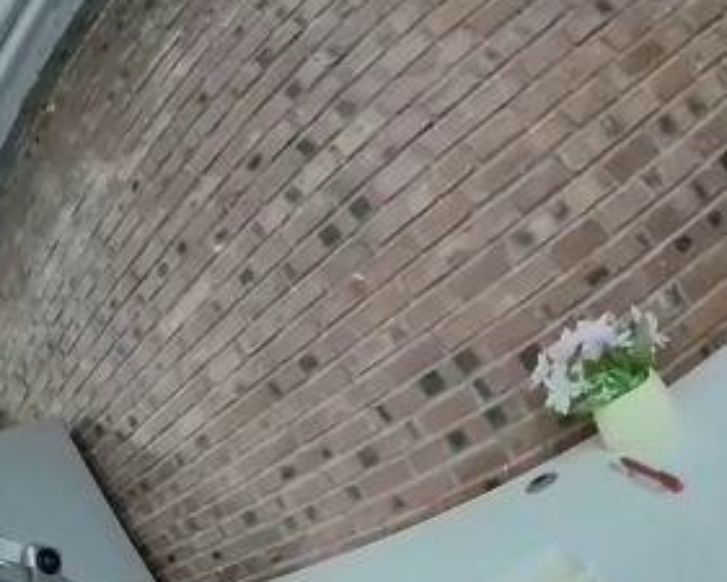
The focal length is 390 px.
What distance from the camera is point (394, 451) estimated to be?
0.75 meters

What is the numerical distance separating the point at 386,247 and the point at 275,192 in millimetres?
260

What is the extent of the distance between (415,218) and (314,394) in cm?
39.5

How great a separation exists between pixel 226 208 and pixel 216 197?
3.8 centimetres

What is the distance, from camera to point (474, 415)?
2.380ft

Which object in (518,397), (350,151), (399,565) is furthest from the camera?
(350,151)

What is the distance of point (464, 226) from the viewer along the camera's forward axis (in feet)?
2.45

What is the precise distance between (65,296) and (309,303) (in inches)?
31.65

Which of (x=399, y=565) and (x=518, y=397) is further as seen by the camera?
(x=518, y=397)

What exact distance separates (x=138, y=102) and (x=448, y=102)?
2.500 feet

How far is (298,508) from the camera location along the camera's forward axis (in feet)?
2.60

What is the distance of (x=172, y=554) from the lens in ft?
2.87

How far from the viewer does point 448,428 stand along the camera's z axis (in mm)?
734

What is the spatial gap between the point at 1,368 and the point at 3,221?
0.60 m

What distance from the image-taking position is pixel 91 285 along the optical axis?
37.58 inches

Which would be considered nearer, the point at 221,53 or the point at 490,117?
the point at 490,117

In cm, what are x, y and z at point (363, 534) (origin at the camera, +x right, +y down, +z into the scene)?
(2.8, 51.4, 75.6)

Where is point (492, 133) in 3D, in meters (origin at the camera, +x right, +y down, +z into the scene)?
(0.237, -0.283, 0.742)

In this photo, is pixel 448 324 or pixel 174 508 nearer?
pixel 448 324

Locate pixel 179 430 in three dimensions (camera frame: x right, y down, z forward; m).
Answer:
(-0.458, 0.348, 0.873)

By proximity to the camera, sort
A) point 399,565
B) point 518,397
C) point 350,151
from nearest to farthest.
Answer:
point 399,565 < point 518,397 < point 350,151

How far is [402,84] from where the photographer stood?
2.560 feet

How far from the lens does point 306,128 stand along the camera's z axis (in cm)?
81.9
